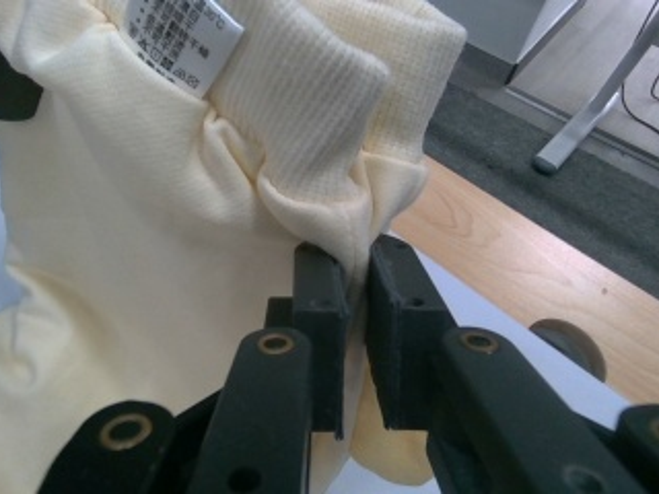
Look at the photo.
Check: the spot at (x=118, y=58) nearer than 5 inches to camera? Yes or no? yes
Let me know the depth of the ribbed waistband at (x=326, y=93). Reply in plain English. 3.2 inches or so.
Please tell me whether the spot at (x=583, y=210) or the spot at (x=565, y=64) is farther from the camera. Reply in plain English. The spot at (x=565, y=64) is farther.
